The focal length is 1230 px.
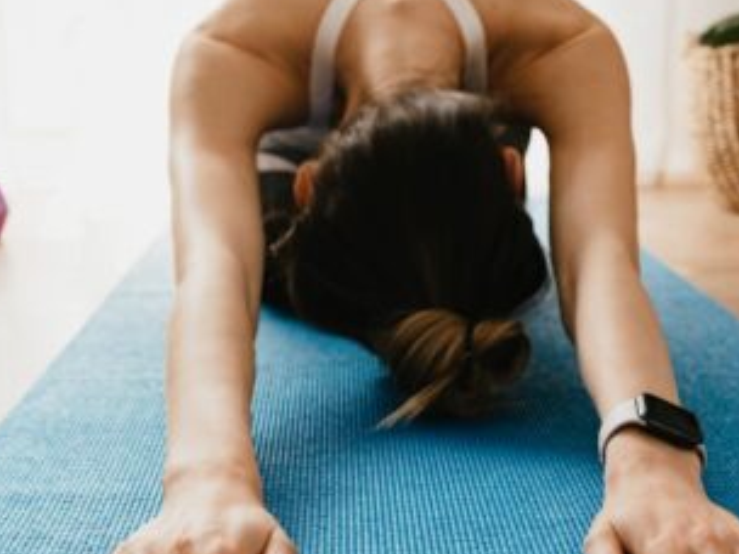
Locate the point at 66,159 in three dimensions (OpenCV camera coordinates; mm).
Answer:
(-861, -335, 3522)

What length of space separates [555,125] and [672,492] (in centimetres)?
63

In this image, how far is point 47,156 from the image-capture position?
3.54 metres

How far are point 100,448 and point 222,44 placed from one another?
553mm

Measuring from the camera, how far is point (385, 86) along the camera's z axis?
1.59m

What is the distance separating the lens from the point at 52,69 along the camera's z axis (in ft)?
11.8

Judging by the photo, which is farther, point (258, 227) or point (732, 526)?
point (258, 227)

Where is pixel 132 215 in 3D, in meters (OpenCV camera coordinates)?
(-0.63, -0.16, 3.26)

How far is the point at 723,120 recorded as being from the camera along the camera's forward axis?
3067mm

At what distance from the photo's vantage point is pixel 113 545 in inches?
46.4

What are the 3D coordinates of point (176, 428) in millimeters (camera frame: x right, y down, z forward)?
(-191, 151, 1220)

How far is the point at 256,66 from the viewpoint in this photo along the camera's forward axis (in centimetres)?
164

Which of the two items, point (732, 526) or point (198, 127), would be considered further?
point (198, 127)

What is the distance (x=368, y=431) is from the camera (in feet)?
4.92

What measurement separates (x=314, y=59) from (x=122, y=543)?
32.5 inches

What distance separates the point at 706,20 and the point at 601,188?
7.70 feet

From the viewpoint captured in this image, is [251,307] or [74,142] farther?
[74,142]

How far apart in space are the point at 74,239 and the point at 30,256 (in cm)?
20

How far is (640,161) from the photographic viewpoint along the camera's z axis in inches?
144

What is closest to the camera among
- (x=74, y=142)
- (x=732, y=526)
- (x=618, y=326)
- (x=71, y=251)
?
(x=732, y=526)

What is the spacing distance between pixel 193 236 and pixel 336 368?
435 millimetres

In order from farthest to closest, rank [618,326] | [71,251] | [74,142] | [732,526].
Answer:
1. [74,142]
2. [71,251]
3. [618,326]
4. [732,526]

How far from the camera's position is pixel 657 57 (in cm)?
359
